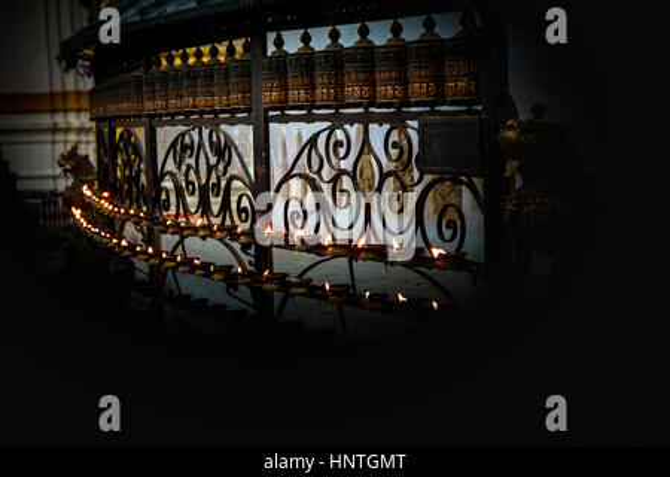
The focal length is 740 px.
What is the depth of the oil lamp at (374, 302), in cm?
393.0
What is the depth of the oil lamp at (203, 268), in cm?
499.2
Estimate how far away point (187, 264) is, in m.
5.145
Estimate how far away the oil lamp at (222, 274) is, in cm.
479.7
